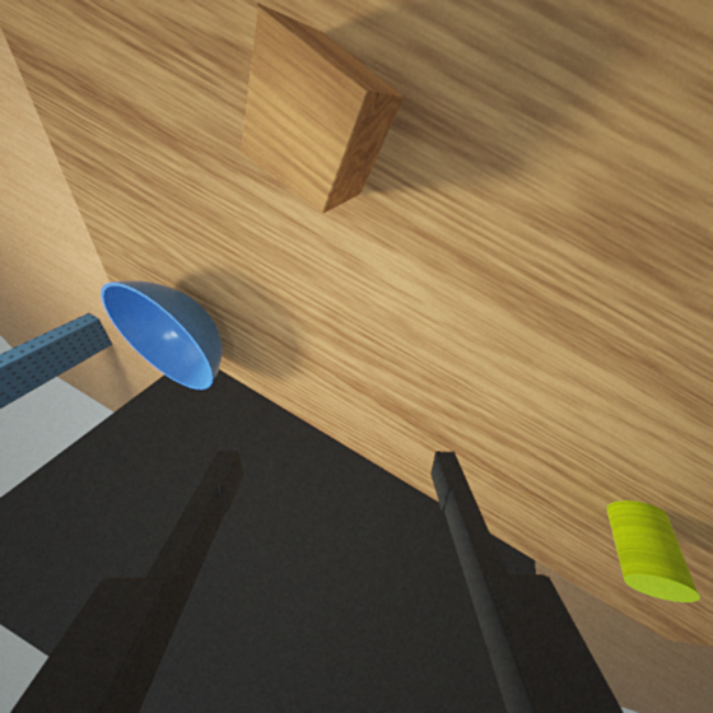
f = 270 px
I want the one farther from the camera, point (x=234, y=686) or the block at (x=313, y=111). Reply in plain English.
Point (x=234, y=686), by depth.

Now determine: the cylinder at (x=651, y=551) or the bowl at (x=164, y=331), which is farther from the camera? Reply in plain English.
I think the bowl.

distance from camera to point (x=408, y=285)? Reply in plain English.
Maybe 0.18 meters.

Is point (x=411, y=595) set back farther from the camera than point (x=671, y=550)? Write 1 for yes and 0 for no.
1

